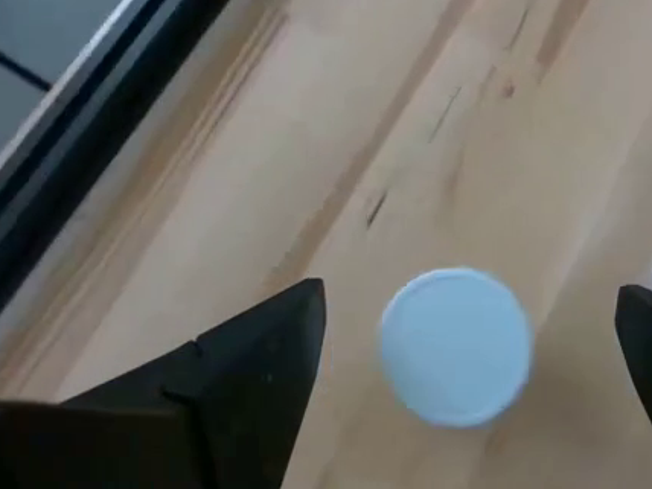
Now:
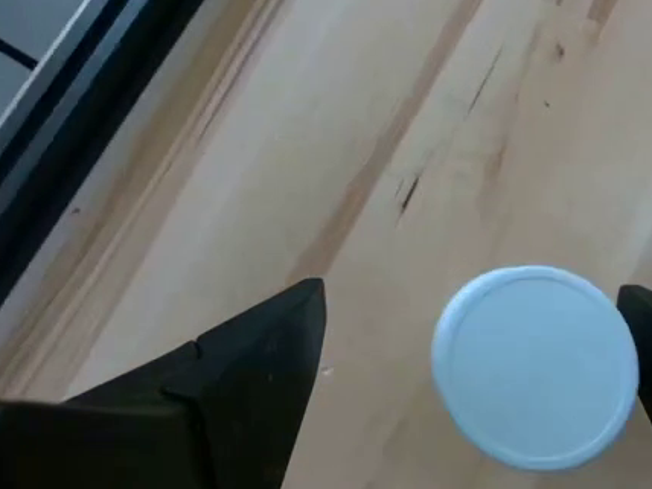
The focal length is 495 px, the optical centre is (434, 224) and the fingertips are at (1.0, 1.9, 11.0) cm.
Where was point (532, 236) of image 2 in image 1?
[479, 249]
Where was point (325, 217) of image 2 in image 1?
[302, 227]
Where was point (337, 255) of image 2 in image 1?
[311, 260]
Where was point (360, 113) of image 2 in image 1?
[336, 138]
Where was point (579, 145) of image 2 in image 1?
[523, 171]
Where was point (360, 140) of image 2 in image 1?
[335, 161]
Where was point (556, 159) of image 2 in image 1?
[503, 182]
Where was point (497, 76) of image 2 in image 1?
[455, 110]
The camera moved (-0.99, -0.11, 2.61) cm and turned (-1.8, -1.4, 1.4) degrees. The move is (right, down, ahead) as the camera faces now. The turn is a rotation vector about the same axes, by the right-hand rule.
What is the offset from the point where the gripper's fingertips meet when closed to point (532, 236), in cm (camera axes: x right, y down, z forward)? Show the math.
Same point in image 1: (479, 249)
Lens distortion: small
Without the rotation = (479, 249) rotated by (1.8, 1.4, -1.4) degrees = (492, 232)
Disparity in x = 492 − 532 = -40 px
Pixels from centre = 492 − 434 = 58 px
Depth = (focal length × move right − pixels from centre × move ahead) ÷ disparity = (495 × (-0.99) − 58 × 2.61) ÷ (-40) = (-490.05 − 151.38) ÷ (-40) = -641.43 ÷ (-40) = 16.0 cm
Right of the camera = (x − centre x) × depth ÷ focal length = (532 − 434) × 16.0 ÷ 495 = 3.2 cm
Down from the camera = (y − centre y) × depth ÷ focal length = (236 − 224) × 16.0 ÷ 495 = 0.4 cm
Offset = (right, down, depth) − fingertips = (3.2, 0.4, 16.0) − (1.0, 1.9, 11.0) = (2.2, -1.5, 5.0) cm
Between the fingers? no
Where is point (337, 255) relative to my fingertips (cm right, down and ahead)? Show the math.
Same point in image 1: (311, 260)
Lens distortion: small
Without the rotation = (311, 260) rotated by (1.8, 1.4, -1.4) degrees = (325, 247)
Disparity in x = 325 − 337 = -12 px
Pixels from centre = 325 − 434 = -109 px
Depth = (focal length × move right − pixels from centre × move ahead) ÷ disparity = (495 × (-0.99) − (-109) × 2.61) ÷ (-12) = (-490.05 − (-284.49)) ÷ (-12) = -205.56 ÷ (-12) = 17.1 cm
Right of the camera = (x − centre x) × depth ÷ focal length = (337 − 434) × 17.1 ÷ 495 = -3.4 cm
Down from the camera = (y − centre y) × depth ÷ focal length = (255 − 224) × 17.1 ÷ 495 = 1.1 cm
Offset = (right, down, depth) − fingertips = (-3.4, 1.1, 17.1) − (1.0, 1.9, 11.0) = (-4.4, -0.8, 6.1) cm
Between the fingers? no
